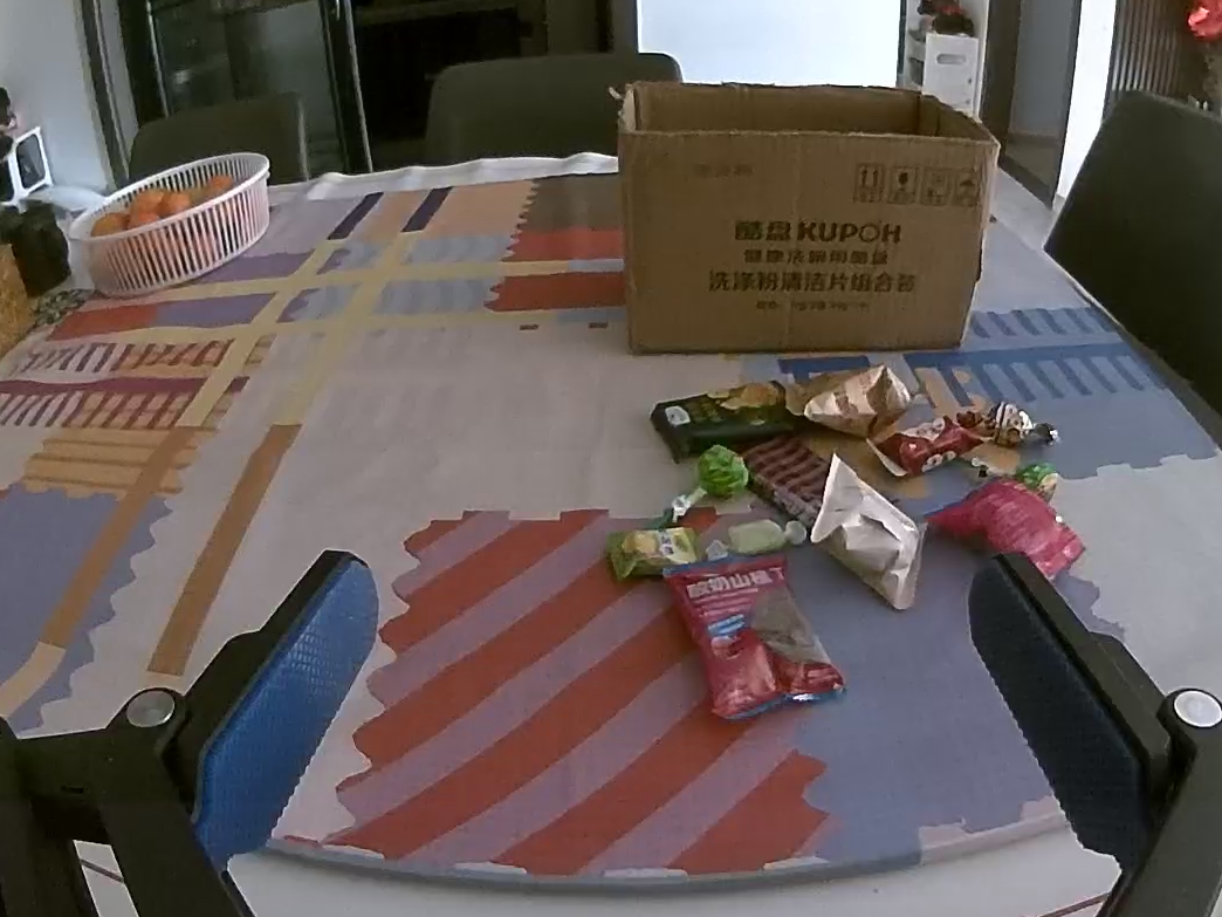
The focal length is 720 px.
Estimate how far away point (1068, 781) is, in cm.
6.8
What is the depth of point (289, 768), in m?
0.071
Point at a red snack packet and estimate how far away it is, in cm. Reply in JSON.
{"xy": [762, 658], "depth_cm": 26.3}
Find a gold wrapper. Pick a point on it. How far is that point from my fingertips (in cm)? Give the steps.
Where the fingertips would meet: pixel (671, 539), depth ≈ 13.1 cm
Gold wrapper: pixel (859, 404), depth ≈ 38.2 cm
Forward = object depth - fingertip depth = 38.2 - 13.1 = 25.1 cm
Right of the fingertips ≈ 10.2 cm
Down from the fingertips ≈ -0.6 cm
Straight-line distance = sqrt(forward^2 + right^2 + down^2) = sqrt(25.1^2 + 10.2^2 + (-0.6)^2) = 27.1 cm
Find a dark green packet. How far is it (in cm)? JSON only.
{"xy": [742, 415], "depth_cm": 40.0}
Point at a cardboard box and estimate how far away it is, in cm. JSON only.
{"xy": [814, 213], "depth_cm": 42.3}
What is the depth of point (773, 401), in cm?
41.2
